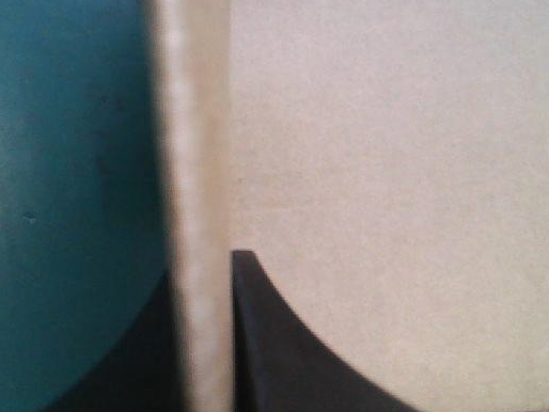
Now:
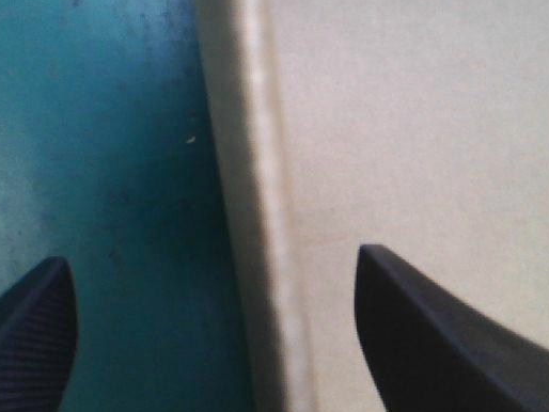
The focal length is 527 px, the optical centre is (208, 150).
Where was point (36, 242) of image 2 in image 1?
[18, 141]
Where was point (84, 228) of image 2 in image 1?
[70, 132]
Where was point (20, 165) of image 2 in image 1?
[7, 56]
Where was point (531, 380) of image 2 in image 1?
on the gripper
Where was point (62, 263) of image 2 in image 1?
on the gripper
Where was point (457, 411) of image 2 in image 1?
on the gripper
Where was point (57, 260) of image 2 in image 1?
on the gripper
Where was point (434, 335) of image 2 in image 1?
on the gripper
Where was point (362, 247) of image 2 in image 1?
on the gripper
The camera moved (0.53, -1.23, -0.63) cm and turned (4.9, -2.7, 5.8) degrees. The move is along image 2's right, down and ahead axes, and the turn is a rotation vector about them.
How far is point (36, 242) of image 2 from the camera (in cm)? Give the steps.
In image 1: (18, 141)
Lens distortion: small
With the camera's turn undone = (18, 141) rotated by (-4.9, 2.7, -5.8) degrees = (47, 204)
Parallax in y = 204 - 242 = -38 px
Pixels from centre = 204 - 150 = 54 px
Depth = (focal length * move down - pixels from centre * move ahead) / parallax = (527 * (-1.23) - 54 * (-0.63)) / (-38) = (-648.21 - (-34.02)) / (-38) = -614.19 / (-38) = 16.2 cm
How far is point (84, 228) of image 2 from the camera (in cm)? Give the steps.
In image 1: (70, 132)
Lens distortion: small
With the camera's turn undone = (70, 132) rotated by (-4.9, 2.7, -5.8) degrees = (97, 190)
Parallax in y = 190 - 228 = -38 px
Pixels from centre = 190 - 150 = 40 px
Depth = (focal length * move down - pixels from centre * move ahead) / parallax = (527 * (-1.23) - 40 * (-0.63)) / (-38) = (-648.21 - (-25.2)) / (-38) = -623.01 / (-38) = 16.4 cm
